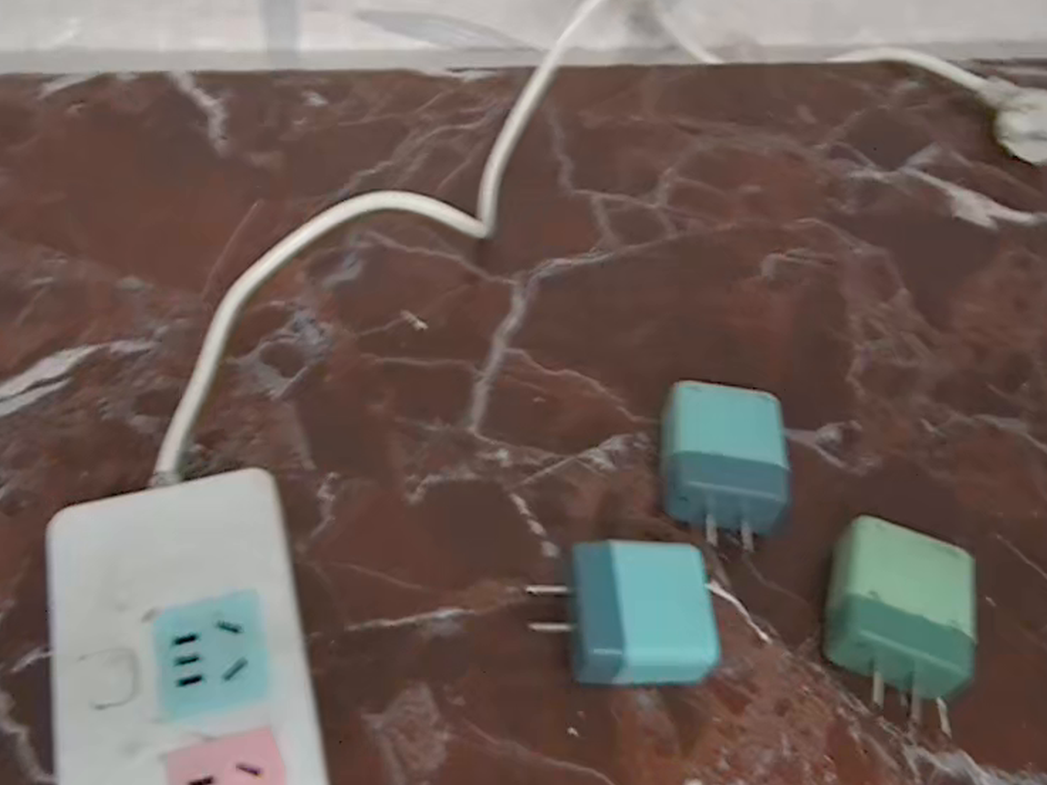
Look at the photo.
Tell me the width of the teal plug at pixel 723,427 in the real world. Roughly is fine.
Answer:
about 5 cm
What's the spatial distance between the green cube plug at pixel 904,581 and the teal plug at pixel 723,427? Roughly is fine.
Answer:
about 8 cm
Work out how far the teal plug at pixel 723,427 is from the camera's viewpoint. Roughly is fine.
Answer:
about 36 cm
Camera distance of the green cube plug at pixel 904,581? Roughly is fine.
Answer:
about 33 cm
